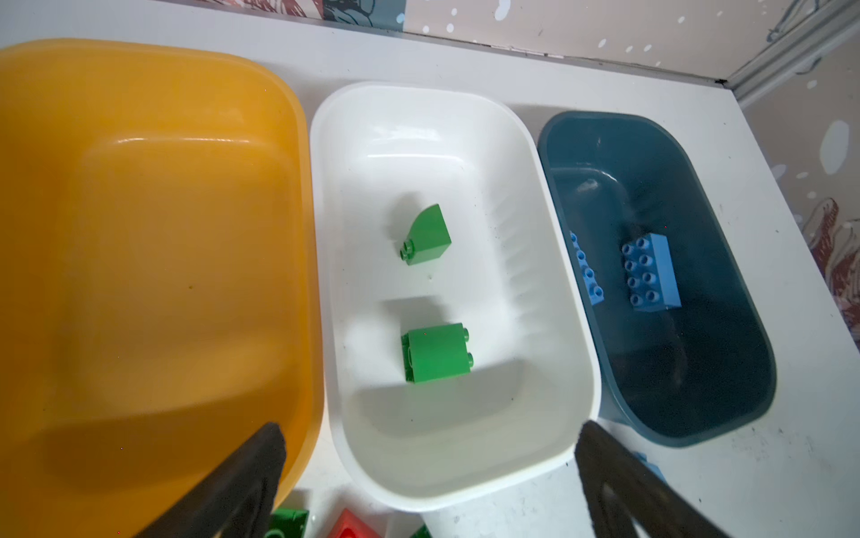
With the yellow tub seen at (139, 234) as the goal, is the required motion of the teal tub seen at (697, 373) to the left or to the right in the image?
Left

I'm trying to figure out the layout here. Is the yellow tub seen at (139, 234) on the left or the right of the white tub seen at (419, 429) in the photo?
Left

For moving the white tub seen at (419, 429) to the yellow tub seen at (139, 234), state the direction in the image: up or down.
Up

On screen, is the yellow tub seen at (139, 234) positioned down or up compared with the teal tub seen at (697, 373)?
Up

